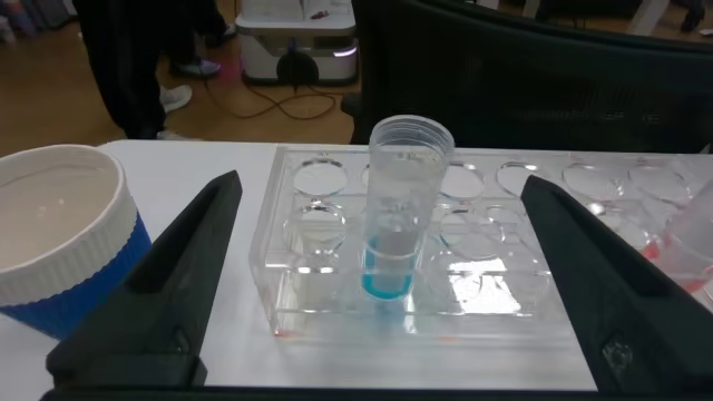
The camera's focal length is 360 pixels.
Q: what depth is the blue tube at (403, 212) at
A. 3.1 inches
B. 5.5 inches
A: B
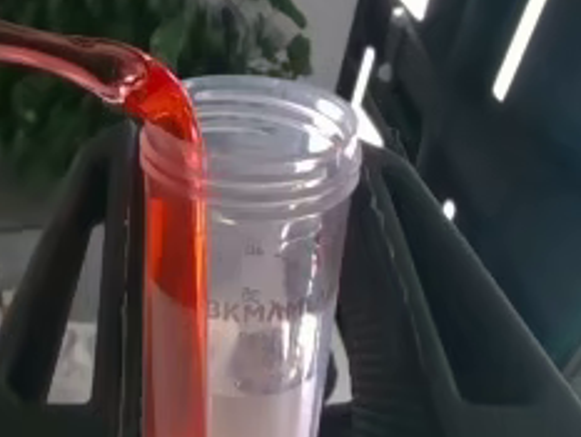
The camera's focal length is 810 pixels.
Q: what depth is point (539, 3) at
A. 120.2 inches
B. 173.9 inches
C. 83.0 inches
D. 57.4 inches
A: B
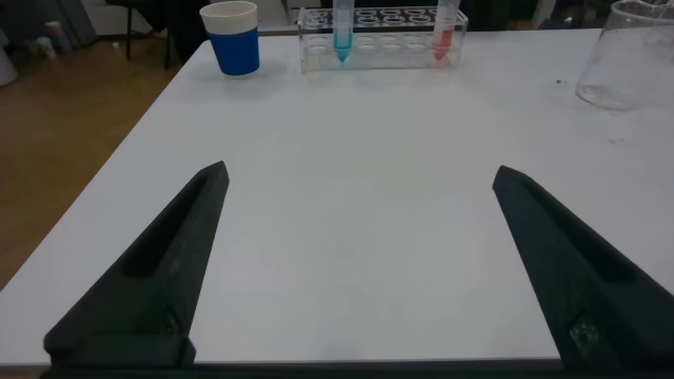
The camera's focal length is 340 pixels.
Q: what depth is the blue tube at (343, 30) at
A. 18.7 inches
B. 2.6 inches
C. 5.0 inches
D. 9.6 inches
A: A
